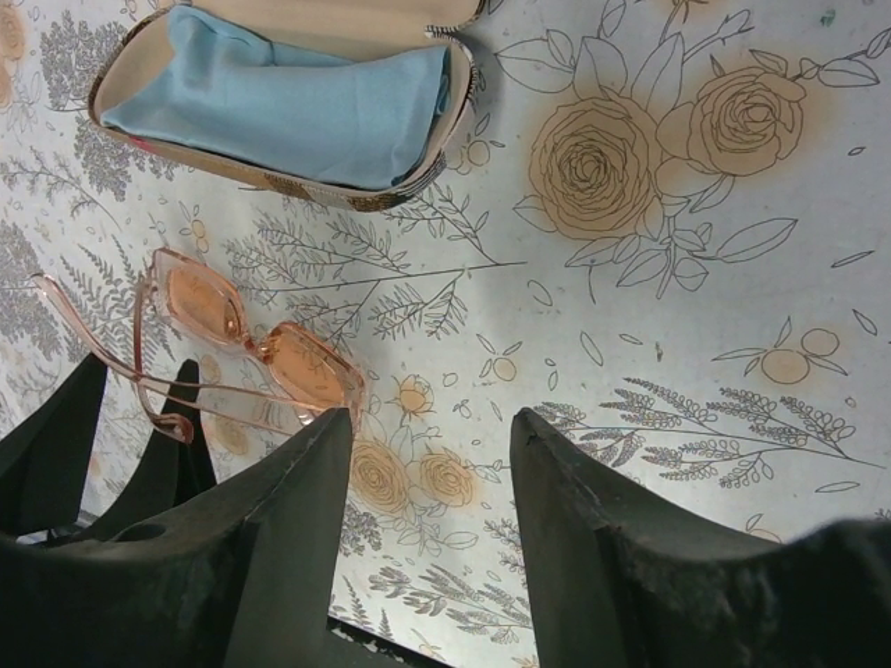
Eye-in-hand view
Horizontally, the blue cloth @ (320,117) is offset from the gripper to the left.
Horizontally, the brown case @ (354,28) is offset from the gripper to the left.
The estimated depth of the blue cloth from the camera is 191 mm.
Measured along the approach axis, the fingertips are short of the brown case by 130 mm.
